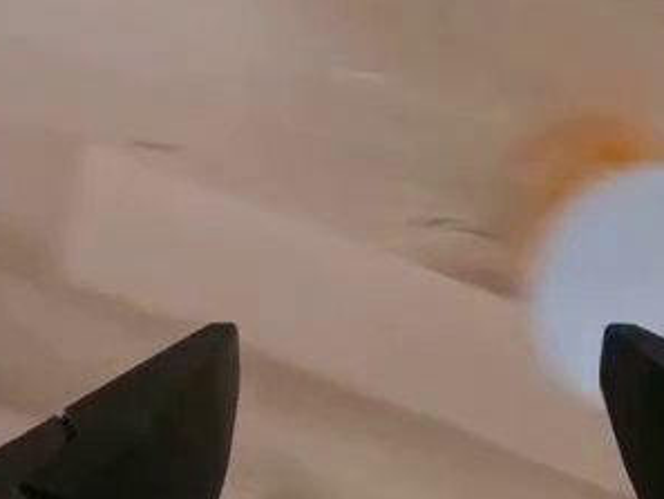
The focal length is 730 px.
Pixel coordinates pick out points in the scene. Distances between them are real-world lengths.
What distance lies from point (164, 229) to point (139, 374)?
0.12 meters

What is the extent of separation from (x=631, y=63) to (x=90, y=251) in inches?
5.97

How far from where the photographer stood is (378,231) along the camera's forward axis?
19.4 cm

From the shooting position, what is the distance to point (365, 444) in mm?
217

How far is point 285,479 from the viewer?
8.89 inches

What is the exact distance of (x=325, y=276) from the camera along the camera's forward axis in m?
0.20

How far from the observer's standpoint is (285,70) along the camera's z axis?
0.18 m

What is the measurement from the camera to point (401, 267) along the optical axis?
19.6 centimetres

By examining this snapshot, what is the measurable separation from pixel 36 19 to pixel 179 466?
147mm

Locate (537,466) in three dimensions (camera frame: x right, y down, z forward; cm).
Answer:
(6.0, 6.3, 21.2)

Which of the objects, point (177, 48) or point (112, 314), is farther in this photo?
point (112, 314)

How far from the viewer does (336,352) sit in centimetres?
20.8

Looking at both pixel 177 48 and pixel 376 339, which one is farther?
pixel 376 339

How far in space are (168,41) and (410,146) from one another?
0.07 m

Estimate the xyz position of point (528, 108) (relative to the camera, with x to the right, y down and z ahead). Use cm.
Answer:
(4.9, -3.5, 17.7)

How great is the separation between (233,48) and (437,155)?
0.06m

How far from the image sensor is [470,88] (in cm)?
17.8

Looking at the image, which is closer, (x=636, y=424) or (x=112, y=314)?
(x=636, y=424)

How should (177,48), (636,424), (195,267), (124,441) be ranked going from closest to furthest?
(124,441) < (636,424) < (177,48) < (195,267)

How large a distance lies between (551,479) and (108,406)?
0.555 ft

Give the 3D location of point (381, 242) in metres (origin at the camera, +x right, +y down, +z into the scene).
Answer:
(0.013, -0.002, 0.195)

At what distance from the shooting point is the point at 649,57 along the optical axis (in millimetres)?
169

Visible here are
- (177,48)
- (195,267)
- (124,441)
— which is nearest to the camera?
(124,441)
